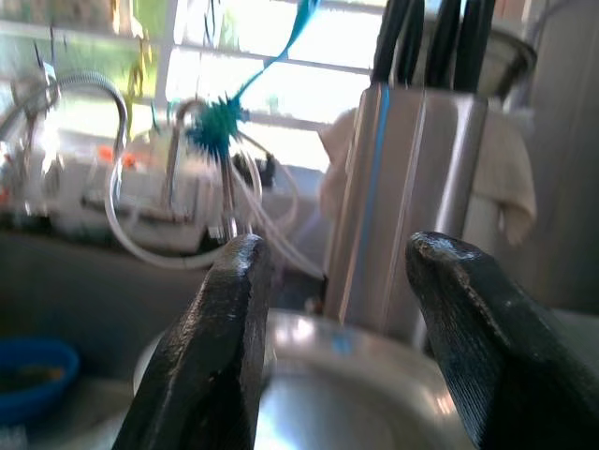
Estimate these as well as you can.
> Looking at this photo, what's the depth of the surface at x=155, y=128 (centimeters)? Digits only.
60.6
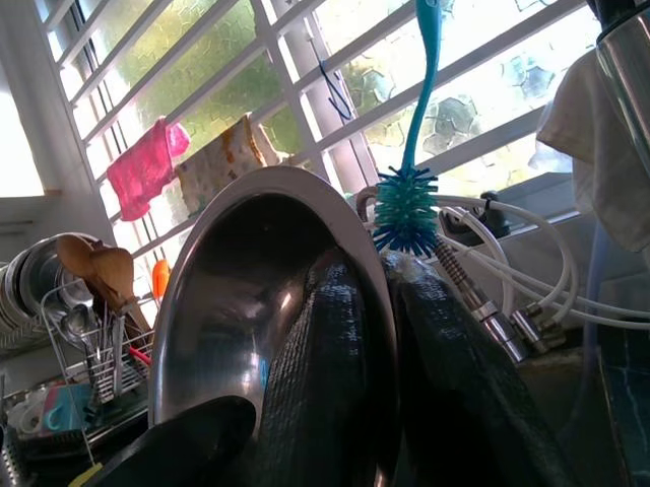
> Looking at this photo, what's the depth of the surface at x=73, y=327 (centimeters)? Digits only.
75.4
